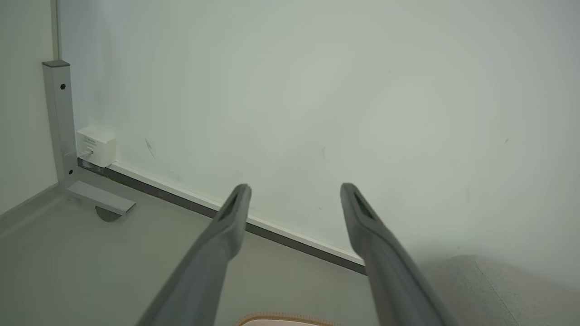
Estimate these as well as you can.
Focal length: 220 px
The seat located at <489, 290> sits forty-seven centimetres from the camera.
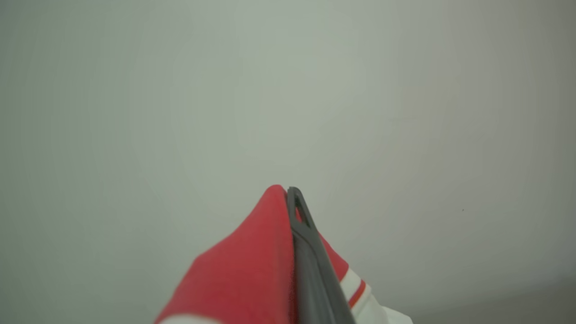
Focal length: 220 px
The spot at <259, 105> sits sixty-three centimetres from the camera.
